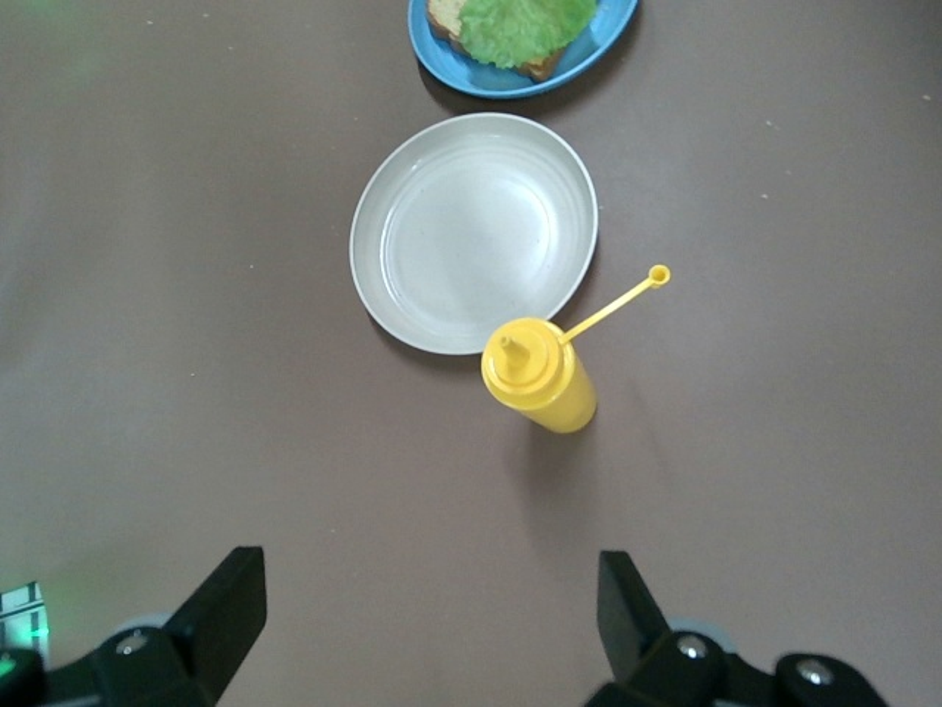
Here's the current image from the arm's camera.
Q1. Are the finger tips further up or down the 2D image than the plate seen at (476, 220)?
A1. down

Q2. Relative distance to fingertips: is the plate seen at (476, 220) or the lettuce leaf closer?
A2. plate

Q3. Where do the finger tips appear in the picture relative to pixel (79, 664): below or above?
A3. above

